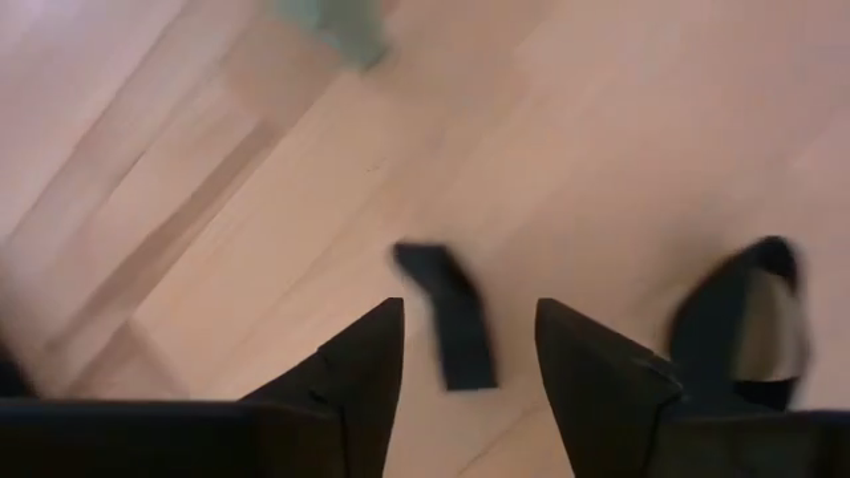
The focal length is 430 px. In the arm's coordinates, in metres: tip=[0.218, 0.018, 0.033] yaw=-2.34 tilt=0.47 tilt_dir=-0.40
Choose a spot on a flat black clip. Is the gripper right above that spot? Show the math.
Flat black clip: pixel (449, 319)
Going straight down, the gripper lands at: (480, 307)
Error right in the picture ≈ -0.011 m
Error up in the picture ≈ -0.004 m
Picture right, in the arm's axes = (cos(yaw), sin(yaw)) = (cos(-2.34), sin(-2.34)) = (-0.696, -0.718)
Picture up, in the arm's axes = (-sin(yaw), cos(yaw)) = (0.718, -0.696)
Move = error right × picture right + error up × picture up = -0.011 × (-0.696, -0.718) + (-0.004) × (0.718, -0.696) = (0.005, 0.011) m
Goal = tip + move = (0.218, 0.018) + (0.005, 0.011) = (0.223, 0.029) m
Distance to move = √(0.005² + 0.011²) = 0.012 m
Lined up (within 0.02 m)? 0.012 < 0.02, so yes
